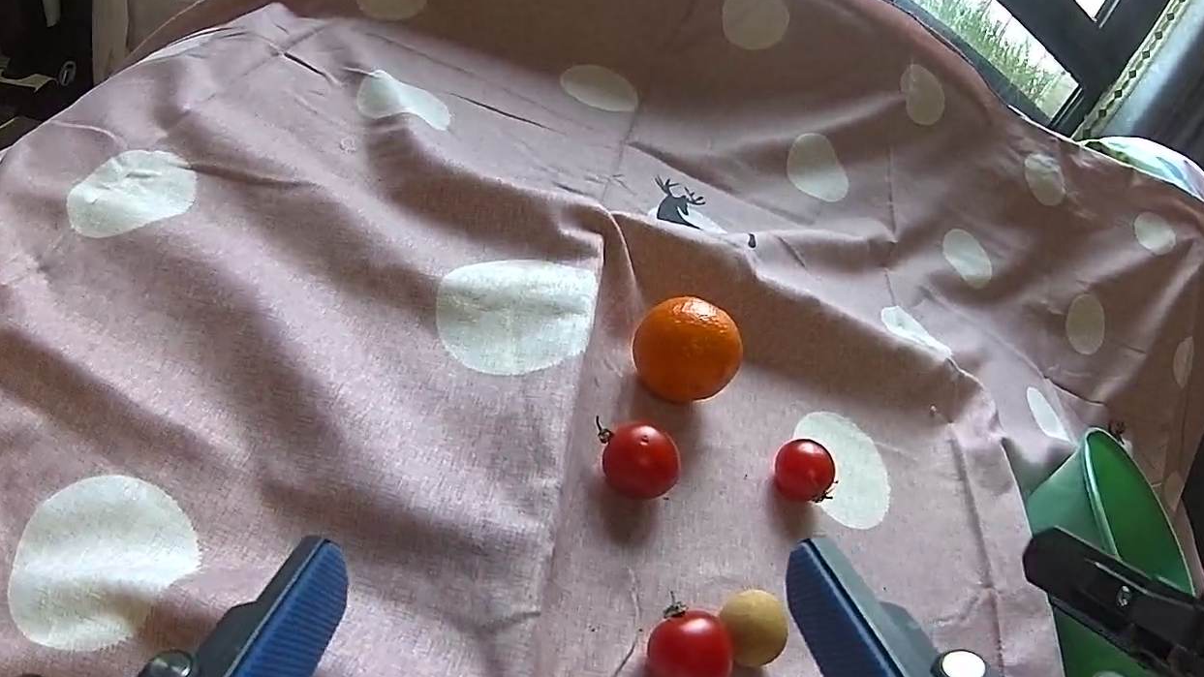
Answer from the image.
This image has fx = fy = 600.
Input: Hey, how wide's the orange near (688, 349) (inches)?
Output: 1.9 in
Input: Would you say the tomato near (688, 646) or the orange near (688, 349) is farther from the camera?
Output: the orange
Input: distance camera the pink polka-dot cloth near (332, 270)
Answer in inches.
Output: 9.1 in
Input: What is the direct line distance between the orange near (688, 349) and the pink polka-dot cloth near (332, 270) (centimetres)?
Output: 15.1 cm
